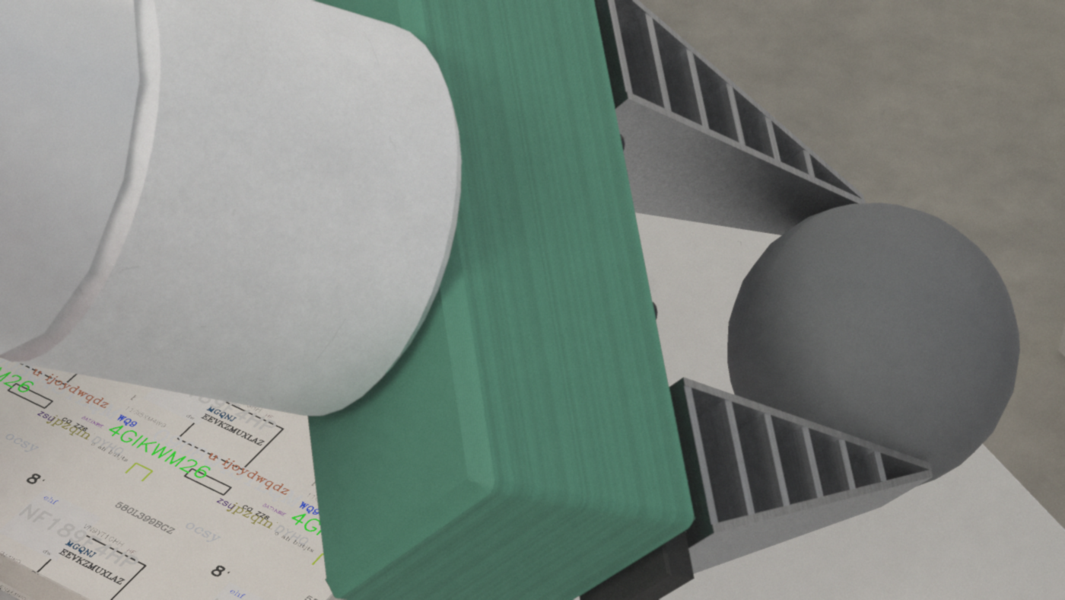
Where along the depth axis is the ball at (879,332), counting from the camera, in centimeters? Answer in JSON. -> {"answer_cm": 45.2}
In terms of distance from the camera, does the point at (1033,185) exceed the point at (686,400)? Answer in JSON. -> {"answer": true}
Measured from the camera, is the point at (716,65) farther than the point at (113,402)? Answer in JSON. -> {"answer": true}
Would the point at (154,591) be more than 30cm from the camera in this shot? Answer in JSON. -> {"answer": true}
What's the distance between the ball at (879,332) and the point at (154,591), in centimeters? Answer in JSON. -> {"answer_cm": 33.9}
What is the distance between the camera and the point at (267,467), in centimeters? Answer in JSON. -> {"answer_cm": 77.1}
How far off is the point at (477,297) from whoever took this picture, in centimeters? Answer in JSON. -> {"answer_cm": 38.5}
